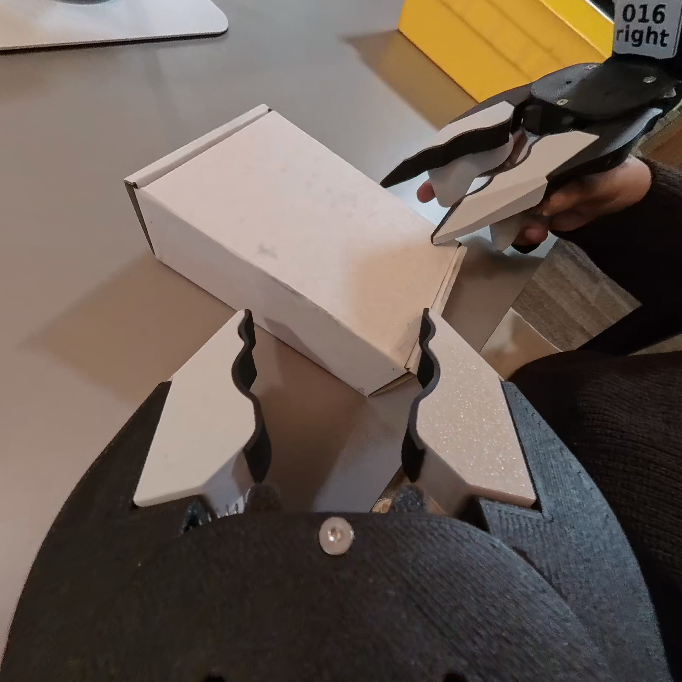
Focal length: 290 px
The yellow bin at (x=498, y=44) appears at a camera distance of 354mm.
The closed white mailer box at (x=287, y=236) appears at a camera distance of 143mm.
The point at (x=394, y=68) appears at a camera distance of 366mm.
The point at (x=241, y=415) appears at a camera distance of 78mm.
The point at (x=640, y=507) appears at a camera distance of 170mm.
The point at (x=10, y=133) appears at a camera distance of 173mm.
